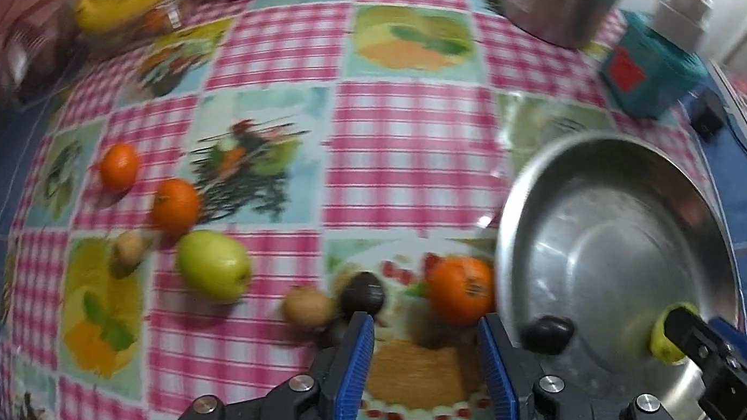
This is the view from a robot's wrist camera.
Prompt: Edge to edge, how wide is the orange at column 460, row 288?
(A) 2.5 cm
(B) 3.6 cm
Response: (B) 3.6 cm

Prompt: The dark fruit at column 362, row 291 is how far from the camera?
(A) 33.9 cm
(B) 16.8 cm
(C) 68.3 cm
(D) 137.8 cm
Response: (B) 16.8 cm

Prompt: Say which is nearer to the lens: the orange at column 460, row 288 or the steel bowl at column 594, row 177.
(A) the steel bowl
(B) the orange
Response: (B) the orange

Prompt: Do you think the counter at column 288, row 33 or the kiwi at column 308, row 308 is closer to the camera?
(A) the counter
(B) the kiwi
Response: (B) the kiwi

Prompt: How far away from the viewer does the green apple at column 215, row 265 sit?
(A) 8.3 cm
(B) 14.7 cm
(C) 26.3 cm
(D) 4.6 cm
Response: (B) 14.7 cm

